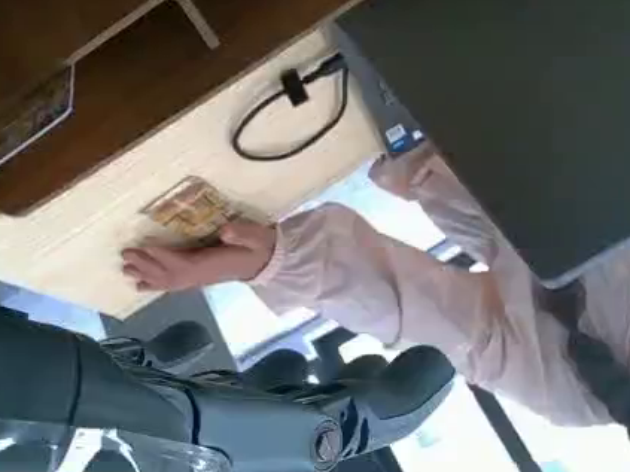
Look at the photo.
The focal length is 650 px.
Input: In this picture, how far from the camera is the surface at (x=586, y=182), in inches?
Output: 9.3 in
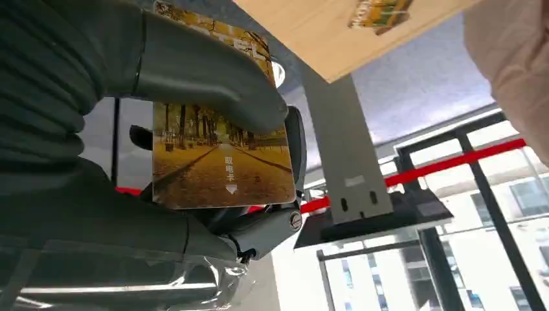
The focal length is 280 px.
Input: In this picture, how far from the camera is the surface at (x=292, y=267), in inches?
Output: 113.0 in
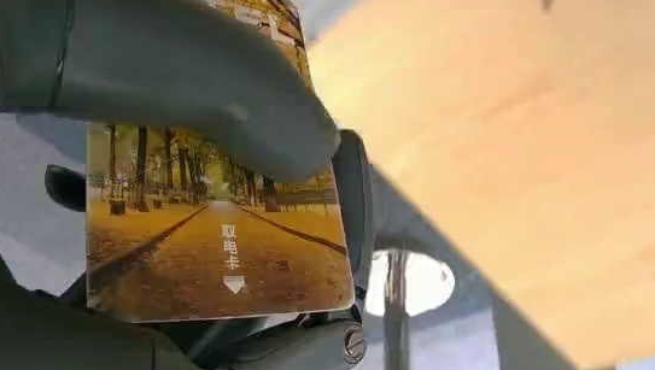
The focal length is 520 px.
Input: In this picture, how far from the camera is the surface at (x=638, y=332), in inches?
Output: 15.1 in
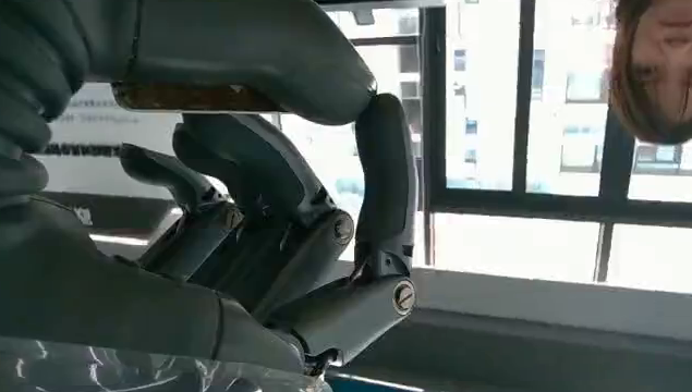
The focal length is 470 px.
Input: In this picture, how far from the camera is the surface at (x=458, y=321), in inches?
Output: 114.2 in
